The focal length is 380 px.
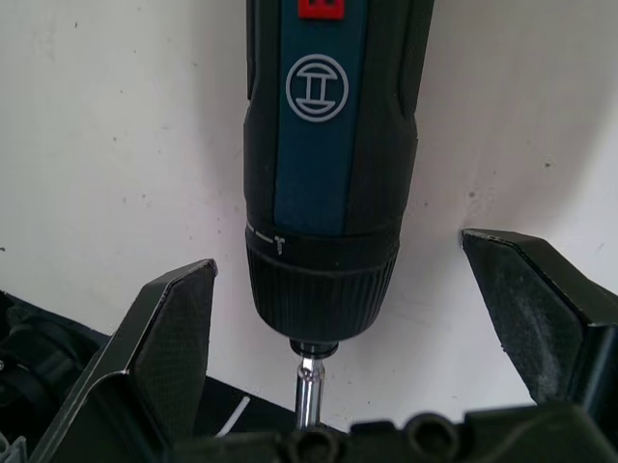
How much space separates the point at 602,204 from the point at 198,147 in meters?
0.120

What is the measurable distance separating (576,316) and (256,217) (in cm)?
6.6

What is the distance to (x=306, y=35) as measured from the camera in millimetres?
68

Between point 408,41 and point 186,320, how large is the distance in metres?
0.075

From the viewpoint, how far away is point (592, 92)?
8.8 centimetres

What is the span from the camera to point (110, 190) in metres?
0.149

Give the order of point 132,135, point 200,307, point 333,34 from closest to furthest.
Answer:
1. point 333,34
2. point 200,307
3. point 132,135

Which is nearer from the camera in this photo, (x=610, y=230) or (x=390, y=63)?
(x=390, y=63)

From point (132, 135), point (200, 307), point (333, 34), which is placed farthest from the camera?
point (132, 135)

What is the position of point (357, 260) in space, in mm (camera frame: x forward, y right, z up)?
(87, 11, -7)

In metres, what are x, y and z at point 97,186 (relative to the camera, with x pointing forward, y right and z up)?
(0.151, -0.088, 0.019)

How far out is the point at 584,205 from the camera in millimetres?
98

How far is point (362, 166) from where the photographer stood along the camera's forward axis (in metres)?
0.077

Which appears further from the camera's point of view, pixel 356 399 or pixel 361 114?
pixel 356 399

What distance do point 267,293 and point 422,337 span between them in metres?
0.063

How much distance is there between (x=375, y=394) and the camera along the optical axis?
146mm

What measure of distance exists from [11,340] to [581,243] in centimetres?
34.2

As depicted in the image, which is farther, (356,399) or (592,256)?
(356,399)

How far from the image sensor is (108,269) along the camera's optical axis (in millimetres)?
171

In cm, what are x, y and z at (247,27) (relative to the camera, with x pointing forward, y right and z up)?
(7.5, -1.3, 4.2)

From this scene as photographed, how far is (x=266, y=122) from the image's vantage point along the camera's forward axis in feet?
0.257

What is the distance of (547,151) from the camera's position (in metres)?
0.096
